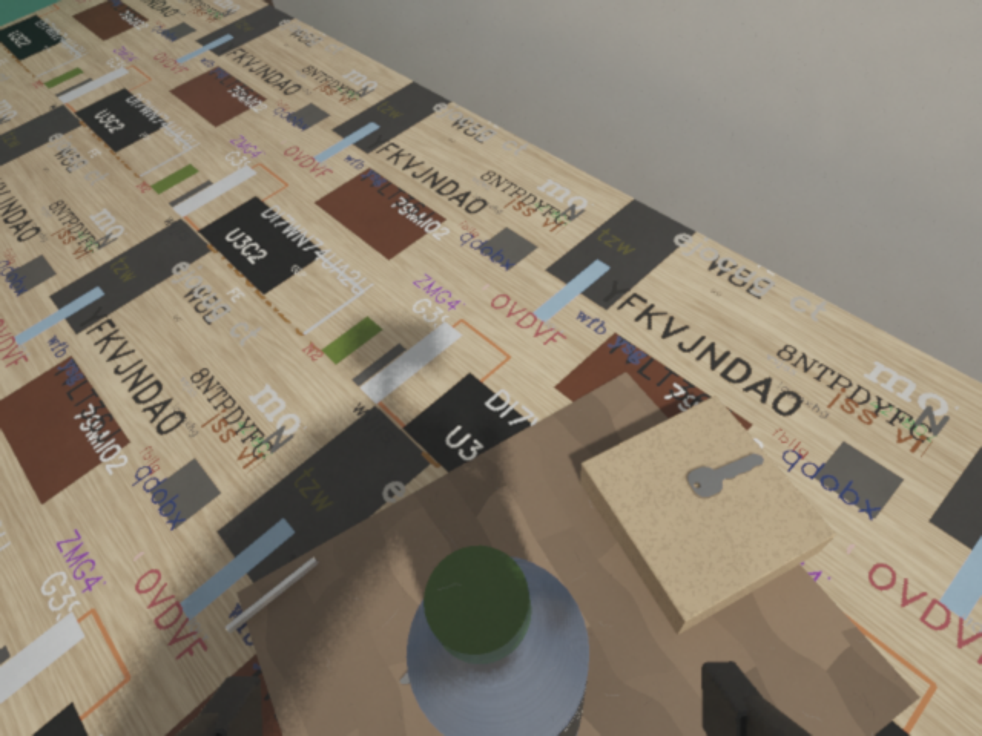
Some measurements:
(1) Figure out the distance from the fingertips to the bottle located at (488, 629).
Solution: Around 2.3 inches, I'd say.
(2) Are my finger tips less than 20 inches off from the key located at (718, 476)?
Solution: Yes
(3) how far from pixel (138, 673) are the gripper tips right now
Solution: Something like 14.1 inches.
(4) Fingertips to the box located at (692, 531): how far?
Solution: About 10.8 inches.
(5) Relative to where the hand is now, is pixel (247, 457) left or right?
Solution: Pretty sure it's left.
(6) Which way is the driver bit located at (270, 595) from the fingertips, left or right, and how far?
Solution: Looks like 5.1 inches left.
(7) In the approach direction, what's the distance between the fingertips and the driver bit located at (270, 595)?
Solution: Looks like 10.8 inches.
